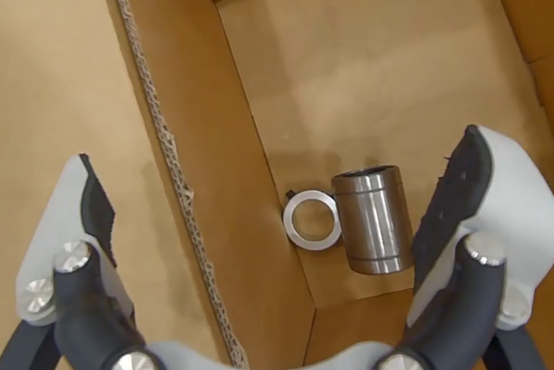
Prompt: Whats the length of the metal cylinder
In cm, please.
Response: About 7.3 cm.

Prompt: how wide would u say the metal cylinder is
In cm, please.
Response: About 4.8 cm.

Prompt: Tell me the distance from the viewpoint to the metal cylinder. In cm, please.
Response: About 24.4 cm.

